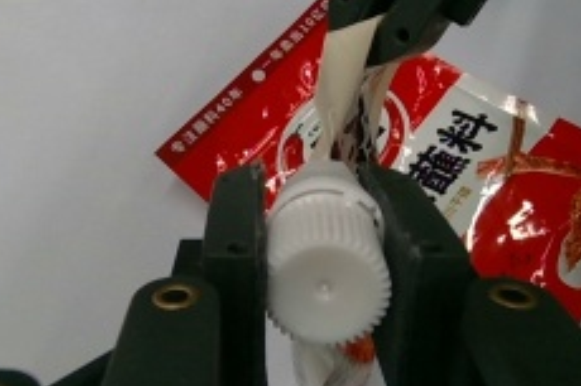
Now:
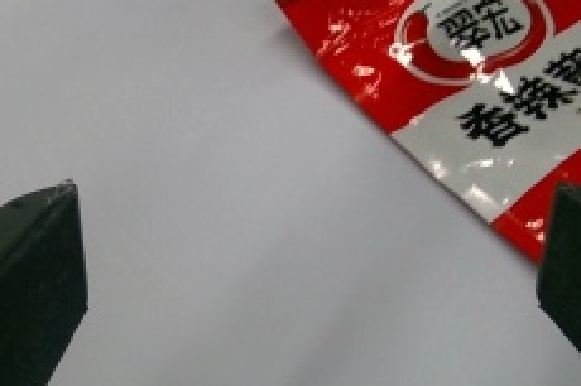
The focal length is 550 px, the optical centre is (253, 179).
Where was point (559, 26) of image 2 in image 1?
[413, 123]
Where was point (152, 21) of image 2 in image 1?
[62, 187]
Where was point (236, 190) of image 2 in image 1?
hidden
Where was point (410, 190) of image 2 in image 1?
hidden
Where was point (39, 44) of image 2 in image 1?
out of view
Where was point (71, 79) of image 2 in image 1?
[6, 269]
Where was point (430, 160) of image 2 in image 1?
hidden
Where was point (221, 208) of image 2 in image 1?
hidden
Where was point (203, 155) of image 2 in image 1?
hidden
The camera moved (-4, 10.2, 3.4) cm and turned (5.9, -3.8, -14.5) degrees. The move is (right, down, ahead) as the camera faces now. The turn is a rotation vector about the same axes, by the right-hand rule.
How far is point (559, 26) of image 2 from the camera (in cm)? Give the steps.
Same point in image 1: (413, 123)
Lens distortion: small
Without the rotation = (413, 123) rotated by (-5.9, 3.8, 14.5) degrees = (455, 226)
Parallax in y = 226 - 26 = 200 px
Pixels from centre = 226 - 179 = 47 px
Depth = (focal length * move down - pixels from centre * move ahead) / parallax = (550 * 10.2 - 47 * 3.4) / 200 = (5610 - 159.8) / 200 = 5450.2 / 200 = 27.3 cm
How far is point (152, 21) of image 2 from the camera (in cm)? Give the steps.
Same point in image 1: (62, 187)
Lens distortion: small
Without the rotation = (62, 187) rotated by (-5.9, 3.8, 14.5) degrees = (98, 200)
Parallax in y = 200 - 21 = 179 px
Pixels from centre = 200 - 179 = 21 px
Depth = (focal length * move down - pixels from centre * move ahead) / parallax = (550 * 10.2 - 21 * 3.4) / 179 = (5610 - 71.4) / 179 = 5538.6 / 179 = 30.9 cm
